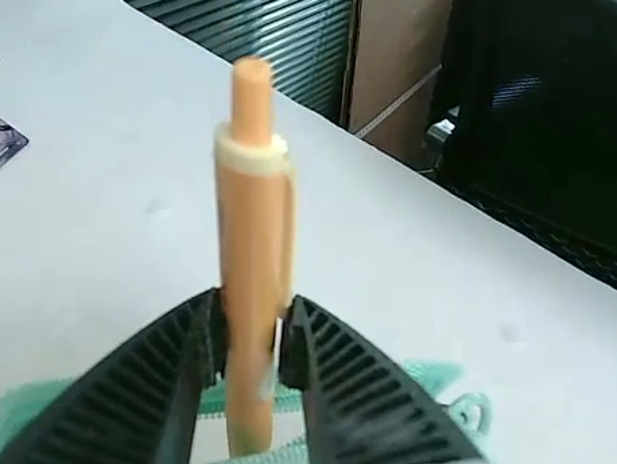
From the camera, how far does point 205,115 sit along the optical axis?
564 mm

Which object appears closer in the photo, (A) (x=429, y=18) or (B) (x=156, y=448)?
(B) (x=156, y=448)

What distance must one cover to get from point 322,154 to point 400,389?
0.453 meters

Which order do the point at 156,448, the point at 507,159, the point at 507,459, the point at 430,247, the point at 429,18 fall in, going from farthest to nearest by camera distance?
1. the point at 429,18
2. the point at 507,159
3. the point at 430,247
4. the point at 507,459
5. the point at 156,448

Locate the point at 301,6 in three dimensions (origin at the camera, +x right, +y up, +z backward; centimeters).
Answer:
(-1.3, 41.2, -109.7)

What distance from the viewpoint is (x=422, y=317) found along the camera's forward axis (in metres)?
0.439

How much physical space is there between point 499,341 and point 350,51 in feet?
2.682

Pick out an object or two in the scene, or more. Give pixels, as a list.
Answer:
- orange pen (252, 224)

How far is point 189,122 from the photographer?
55.3 cm

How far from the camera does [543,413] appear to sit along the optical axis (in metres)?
0.400

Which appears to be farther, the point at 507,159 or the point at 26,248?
the point at 507,159

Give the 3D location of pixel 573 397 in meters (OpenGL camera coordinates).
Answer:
(0.173, -0.108, -0.411)

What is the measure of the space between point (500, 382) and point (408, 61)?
1.033m

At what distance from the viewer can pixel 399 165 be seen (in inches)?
21.48

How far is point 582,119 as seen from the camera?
1.823 ft

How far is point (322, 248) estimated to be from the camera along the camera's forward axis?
0.472 metres

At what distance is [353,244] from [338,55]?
0.881 m

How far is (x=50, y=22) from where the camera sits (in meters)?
0.636
